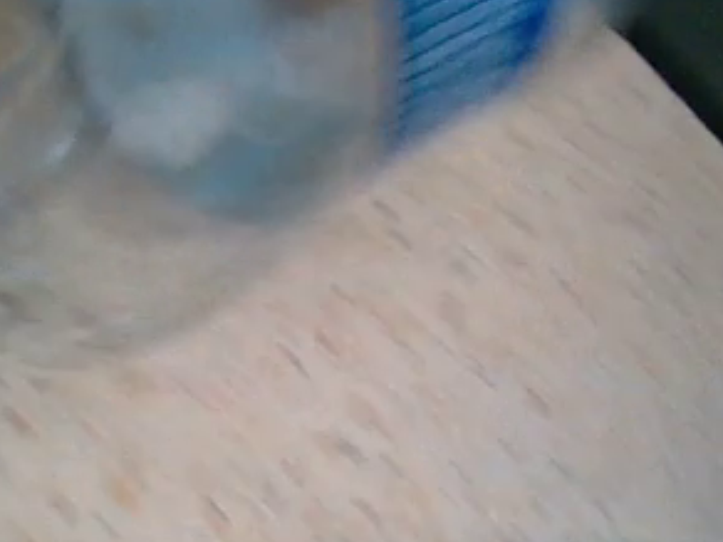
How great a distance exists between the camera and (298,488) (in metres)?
0.170

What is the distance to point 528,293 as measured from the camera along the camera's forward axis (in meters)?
0.228

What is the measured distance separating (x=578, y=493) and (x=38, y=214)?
6.04 inches

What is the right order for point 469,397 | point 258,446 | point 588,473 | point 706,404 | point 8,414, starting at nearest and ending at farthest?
point 8,414 → point 258,446 → point 469,397 → point 588,473 → point 706,404

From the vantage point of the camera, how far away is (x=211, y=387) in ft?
0.519

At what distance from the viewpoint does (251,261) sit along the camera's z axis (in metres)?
0.167

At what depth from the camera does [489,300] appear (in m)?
0.216

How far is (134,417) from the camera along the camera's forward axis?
147mm

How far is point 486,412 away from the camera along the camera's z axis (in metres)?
0.212

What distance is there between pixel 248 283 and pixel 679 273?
16.0cm

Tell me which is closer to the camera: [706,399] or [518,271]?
[518,271]

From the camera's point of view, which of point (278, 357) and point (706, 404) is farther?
point (706, 404)

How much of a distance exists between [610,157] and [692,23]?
4.3 centimetres

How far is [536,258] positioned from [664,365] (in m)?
0.067

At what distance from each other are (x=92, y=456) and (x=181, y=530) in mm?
21

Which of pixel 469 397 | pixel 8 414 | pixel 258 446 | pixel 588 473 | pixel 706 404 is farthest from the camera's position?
pixel 706 404

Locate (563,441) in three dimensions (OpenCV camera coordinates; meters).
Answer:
(0.048, 0.041, 0.233)

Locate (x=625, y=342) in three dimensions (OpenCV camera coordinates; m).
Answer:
(0.069, 0.019, 0.258)

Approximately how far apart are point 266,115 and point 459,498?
8.9 centimetres

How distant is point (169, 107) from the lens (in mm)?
158

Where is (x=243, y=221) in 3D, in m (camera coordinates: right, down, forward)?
(-0.020, -0.008, 0.167)

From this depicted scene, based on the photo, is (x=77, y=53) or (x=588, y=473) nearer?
(x=77, y=53)

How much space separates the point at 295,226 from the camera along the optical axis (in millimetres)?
176
